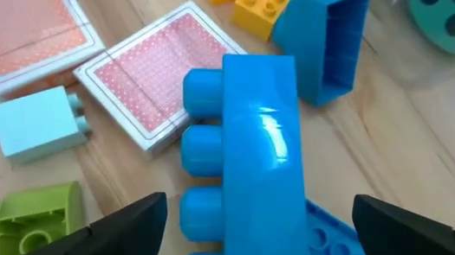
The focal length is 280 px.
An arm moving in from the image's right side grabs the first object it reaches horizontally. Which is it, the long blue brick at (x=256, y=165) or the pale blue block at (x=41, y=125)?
the long blue brick
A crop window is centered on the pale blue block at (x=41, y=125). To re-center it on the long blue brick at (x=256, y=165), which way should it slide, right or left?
right
